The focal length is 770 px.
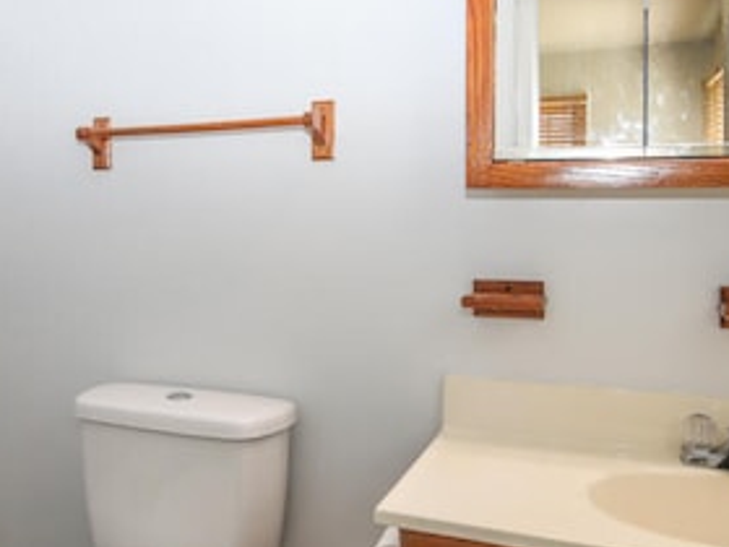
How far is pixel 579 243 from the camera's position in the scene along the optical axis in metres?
1.50

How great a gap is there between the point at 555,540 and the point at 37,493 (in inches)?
54.6

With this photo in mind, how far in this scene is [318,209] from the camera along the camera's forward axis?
5.36 feet

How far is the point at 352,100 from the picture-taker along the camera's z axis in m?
1.60

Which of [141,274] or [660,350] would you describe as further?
[141,274]

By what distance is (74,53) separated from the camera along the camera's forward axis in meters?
1.81

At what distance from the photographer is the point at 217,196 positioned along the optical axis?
5.59 ft

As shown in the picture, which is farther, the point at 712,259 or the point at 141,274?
the point at 141,274

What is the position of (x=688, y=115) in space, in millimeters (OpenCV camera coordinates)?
(548, -273, 1418)

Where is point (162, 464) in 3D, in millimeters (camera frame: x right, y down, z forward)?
(-416, 390, 1537)

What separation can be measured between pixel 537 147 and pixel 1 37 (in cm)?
136

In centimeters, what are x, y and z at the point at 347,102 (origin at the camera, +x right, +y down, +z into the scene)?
(-4, -35, 160)

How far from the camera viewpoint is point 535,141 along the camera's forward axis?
1.49 m

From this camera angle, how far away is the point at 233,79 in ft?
5.52

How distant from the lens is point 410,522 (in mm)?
1108

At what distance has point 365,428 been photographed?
5.32 feet

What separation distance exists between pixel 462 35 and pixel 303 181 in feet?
1.40

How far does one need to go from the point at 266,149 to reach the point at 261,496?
728mm

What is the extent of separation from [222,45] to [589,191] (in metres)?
0.83

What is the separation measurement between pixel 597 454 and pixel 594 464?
0.07 m

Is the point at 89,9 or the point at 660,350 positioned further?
the point at 89,9
